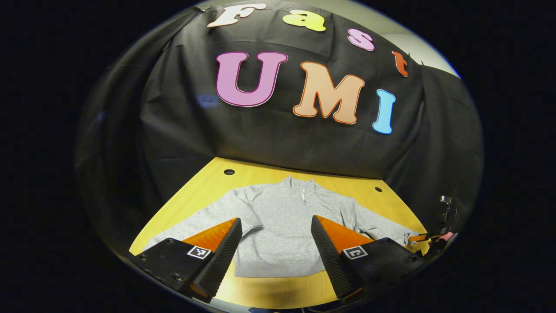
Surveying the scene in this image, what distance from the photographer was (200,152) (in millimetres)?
660

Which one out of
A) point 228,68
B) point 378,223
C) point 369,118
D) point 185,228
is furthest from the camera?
point 369,118

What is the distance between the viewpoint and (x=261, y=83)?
503 mm

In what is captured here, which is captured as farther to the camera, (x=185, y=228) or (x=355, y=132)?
(x=355, y=132)

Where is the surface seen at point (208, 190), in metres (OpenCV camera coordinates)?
(-0.259, 0.130, 0.464)

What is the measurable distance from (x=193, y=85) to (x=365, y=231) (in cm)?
95.9

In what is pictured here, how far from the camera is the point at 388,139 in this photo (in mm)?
580

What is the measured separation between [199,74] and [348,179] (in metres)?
0.99

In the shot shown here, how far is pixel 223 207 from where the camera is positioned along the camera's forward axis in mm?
396

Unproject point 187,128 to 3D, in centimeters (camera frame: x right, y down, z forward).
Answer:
(-45.7, -18.4, 58.3)

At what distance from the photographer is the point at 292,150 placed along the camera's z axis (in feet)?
2.16

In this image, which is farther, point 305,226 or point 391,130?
point 391,130

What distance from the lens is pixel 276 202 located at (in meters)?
0.46

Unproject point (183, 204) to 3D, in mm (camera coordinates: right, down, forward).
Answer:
(-316, 169, 366)

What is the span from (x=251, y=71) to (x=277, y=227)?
0.67 m

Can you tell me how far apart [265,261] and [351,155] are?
65.0 cm

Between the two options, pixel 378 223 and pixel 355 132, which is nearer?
pixel 378 223

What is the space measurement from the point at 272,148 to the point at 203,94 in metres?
0.46

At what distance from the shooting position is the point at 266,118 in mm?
588

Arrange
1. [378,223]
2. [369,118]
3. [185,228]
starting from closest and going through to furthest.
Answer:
1. [185,228]
2. [378,223]
3. [369,118]

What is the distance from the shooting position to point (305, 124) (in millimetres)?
592

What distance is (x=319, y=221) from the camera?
0.12 meters

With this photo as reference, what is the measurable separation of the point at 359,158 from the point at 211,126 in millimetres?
779
